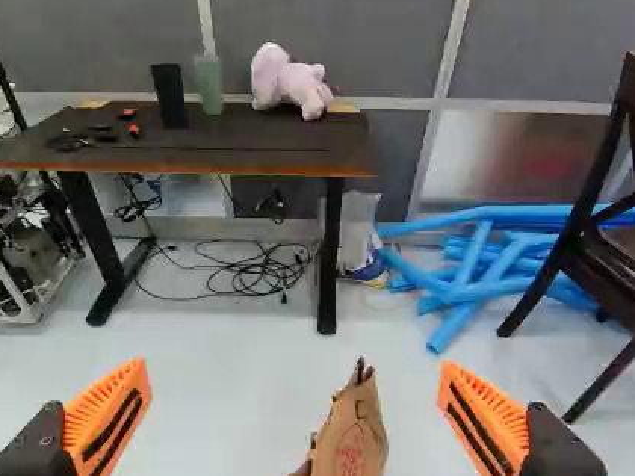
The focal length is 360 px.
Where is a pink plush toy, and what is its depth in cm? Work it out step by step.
Pixel: (278, 79)
Edge pixels: (251, 73), (329, 90)
Size in pixels = √((329 − 251)² + (90 − 73)²) = 80 px
True size ≈ 28.1 cm
Distance from the camera = focal length × true size ÷ size in pixels = 360 × 28.1 ÷ 80 = 126.5 cm
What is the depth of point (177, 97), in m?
1.110
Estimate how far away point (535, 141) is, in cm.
149.0
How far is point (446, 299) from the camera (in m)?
1.331
